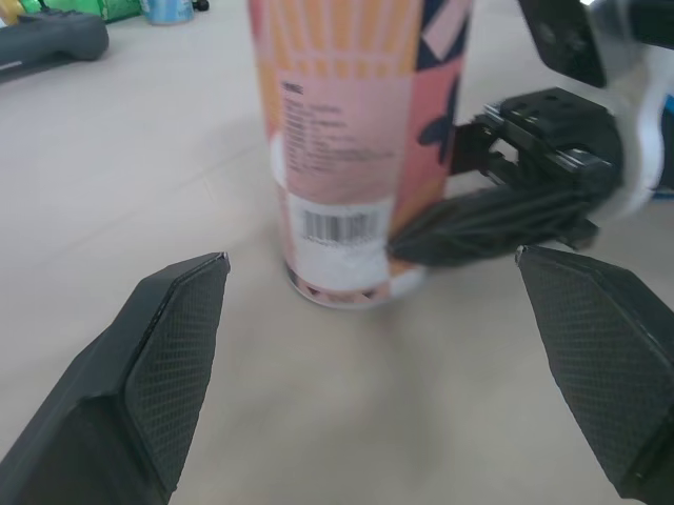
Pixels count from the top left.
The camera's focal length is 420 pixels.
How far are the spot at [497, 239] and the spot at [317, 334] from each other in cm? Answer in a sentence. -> Measured in 3D, the distance from the spot at [497, 239] to the spot at [317, 334] is 7.7 cm.
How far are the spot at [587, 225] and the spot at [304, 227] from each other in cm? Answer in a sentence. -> Measured in 3D, the distance from the spot at [587, 225] to the spot at [304, 227] is 10.7 cm.
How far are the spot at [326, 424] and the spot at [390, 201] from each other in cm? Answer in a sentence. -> Measured in 3D, the distance from the spot at [326, 424] to the spot at [390, 201] is 7.6 cm.
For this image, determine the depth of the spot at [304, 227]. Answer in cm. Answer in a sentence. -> In this image, the depth of the spot at [304, 227] is roughly 14.8 cm.
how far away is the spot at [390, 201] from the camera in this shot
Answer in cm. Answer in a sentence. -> The estimated depth of the spot at [390, 201] from the camera is 13.8 cm.
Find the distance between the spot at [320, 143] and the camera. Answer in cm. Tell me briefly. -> The depth of the spot at [320, 143] is 12.3 cm.
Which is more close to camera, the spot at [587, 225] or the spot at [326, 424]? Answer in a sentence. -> Between the spot at [587, 225] and the spot at [326, 424], the one that comes first in depth is the spot at [326, 424].
